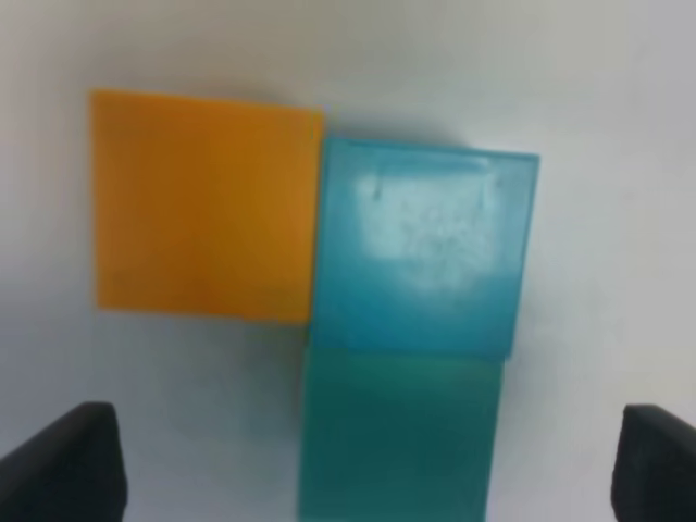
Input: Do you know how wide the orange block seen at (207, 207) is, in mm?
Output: My estimate is 39 mm.
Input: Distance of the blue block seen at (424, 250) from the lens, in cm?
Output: The depth is 12.3 cm.
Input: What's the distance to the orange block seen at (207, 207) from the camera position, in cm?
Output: I'd estimate 11.8 cm.
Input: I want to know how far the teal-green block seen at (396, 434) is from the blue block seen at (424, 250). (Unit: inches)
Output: approx 1.5 in
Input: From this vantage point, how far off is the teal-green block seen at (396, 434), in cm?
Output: The depth is 13.2 cm.
